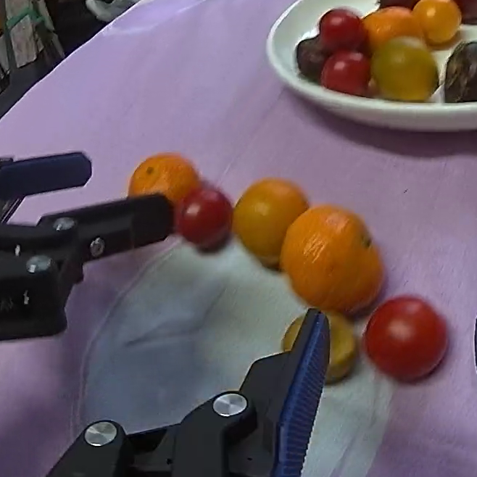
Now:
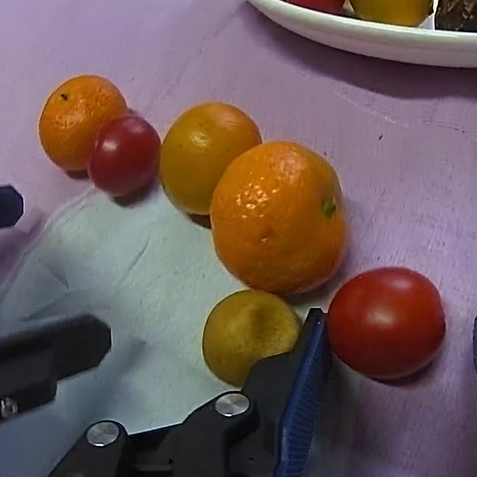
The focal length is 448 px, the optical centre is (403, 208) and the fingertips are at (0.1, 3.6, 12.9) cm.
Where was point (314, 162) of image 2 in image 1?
[352, 218]
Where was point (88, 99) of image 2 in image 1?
[170, 173]
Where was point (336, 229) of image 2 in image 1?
[371, 264]
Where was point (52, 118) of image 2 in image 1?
[141, 188]
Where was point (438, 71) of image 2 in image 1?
[447, 134]
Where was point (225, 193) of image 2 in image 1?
[292, 245]
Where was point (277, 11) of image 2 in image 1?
[315, 95]
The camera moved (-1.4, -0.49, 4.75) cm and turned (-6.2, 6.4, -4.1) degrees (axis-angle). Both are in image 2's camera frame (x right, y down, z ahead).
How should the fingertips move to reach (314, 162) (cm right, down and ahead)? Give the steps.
Same point in image 1: (352, 218)
Lens distortion: too large to triangulate
Estimated depth ≈ 12.1 cm
Right of the camera = (x − centre x) × depth ÷ focal length = (314 − 403) × 12.1 ÷ 448 = -2.4 cm
Down from the camera = (y − centre y) × depth ÷ focal length = (162 − 208) × 12.1 ÷ 448 = -1.2 cm
From the fingertips = (right, down, depth) − fingertips = (-2.4, -1.2, 12.1) − (0.1, 3.6, 12.9) = (-2.5, -4.8, -0.8) cm
Between the fingers? no
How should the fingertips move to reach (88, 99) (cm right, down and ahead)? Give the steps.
Same point in image 1: (170, 173)
Lens distortion: too large to triangulate
Estimated depth ≈ 14.8 cm
Right of the camera ≈ -13.0 cm
Down from the camera ≈ -4.5 cm
From the fingertips = (right, down, depth) − fingertips = (-13.0, -4.5, 14.8) − (0.1, 3.6, 12.9) = (-13.1, -8.1, 1.9) cm
Between the fingers? no
